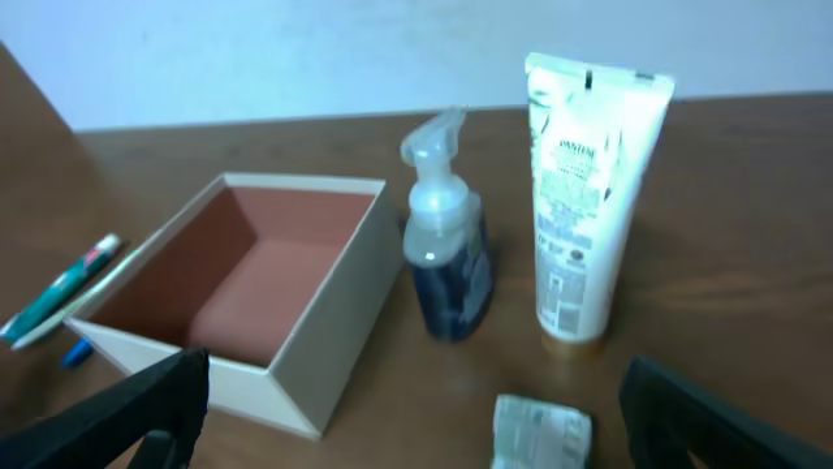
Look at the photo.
> Is the gripper currently to the right of the tube near column 596, row 104, so that it must move left? Yes or no?
No.
> How big a vertical shift, in the gripper's own frame, aims the gripper at the tube near column 596, row 104 (mm)?
Up 45 mm.
> By how much should the gripper move forward to bring its tips level with the tube near column 596, row 104 (mm)?
Around 126 mm.
